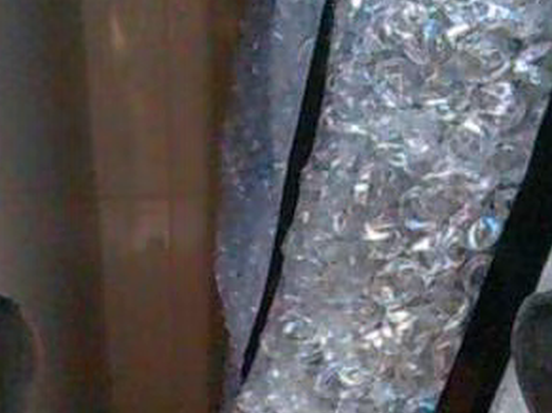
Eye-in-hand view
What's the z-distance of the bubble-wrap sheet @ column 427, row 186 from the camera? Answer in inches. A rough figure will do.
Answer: Somewhere near 5 in.
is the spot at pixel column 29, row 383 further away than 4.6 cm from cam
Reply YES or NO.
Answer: YES
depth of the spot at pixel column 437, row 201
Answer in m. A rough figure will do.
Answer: Maybe 0.14 m.
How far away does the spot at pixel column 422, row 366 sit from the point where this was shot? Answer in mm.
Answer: It's roughly 146 mm from the lens.
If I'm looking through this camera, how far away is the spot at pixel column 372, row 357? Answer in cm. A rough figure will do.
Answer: 15 cm from the camera.
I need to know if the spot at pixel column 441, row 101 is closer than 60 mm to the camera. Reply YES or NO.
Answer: NO
